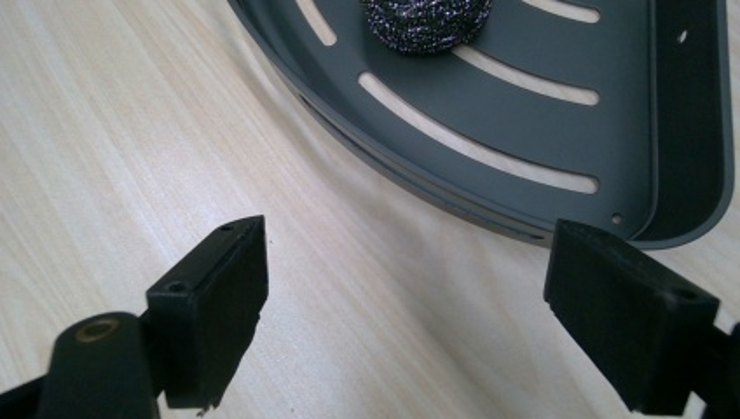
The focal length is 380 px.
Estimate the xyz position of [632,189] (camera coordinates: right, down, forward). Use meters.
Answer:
(0.113, -0.008, 0.162)

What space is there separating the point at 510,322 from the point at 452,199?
0.061 m

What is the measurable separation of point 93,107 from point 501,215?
20.4 cm

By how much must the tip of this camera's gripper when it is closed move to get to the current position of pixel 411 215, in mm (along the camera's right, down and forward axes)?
(10, -4, 58)

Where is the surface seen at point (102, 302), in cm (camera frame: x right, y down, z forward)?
(-12.6, 4.4, 17.7)

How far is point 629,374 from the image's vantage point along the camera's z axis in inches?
2.76

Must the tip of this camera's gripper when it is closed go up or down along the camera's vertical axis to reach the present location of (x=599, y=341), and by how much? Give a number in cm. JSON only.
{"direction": "down", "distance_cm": 2.1}

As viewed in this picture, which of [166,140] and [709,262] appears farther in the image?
[166,140]

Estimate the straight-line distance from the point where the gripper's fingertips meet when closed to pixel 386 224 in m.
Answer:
0.058

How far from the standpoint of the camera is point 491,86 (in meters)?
0.174

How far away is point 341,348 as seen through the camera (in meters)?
0.165

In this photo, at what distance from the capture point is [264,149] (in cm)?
18.1

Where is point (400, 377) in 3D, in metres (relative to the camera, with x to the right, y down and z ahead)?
(0.013, 0.072, 0.161)

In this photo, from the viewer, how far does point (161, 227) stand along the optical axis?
0.180 m

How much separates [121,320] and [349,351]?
0.114m

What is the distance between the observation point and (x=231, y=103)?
0.186 meters

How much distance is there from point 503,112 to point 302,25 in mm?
106

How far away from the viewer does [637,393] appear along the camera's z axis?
68 mm

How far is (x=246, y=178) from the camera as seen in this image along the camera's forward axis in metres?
0.180

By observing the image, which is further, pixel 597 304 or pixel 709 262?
pixel 709 262

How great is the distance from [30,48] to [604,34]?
0.950 ft

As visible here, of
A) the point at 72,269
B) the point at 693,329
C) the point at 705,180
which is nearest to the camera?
the point at 693,329

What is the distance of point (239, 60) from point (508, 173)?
0.141 metres

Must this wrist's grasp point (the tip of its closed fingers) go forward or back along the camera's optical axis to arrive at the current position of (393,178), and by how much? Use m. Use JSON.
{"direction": "forward", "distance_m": 0.056}

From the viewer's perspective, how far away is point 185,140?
0.607 ft

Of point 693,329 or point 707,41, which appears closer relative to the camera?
point 693,329

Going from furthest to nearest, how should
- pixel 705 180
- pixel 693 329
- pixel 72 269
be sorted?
1. pixel 72 269
2. pixel 705 180
3. pixel 693 329
